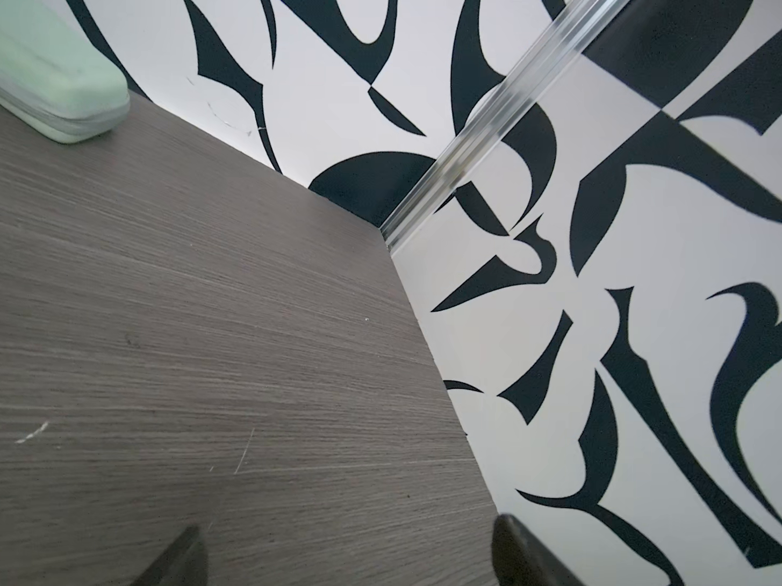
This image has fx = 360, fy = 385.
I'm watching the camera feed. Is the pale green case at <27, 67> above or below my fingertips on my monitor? Above
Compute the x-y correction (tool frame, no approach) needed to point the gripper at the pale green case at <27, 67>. 8 inches left; 5 inches up
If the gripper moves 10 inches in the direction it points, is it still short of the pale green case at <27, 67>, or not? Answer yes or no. No
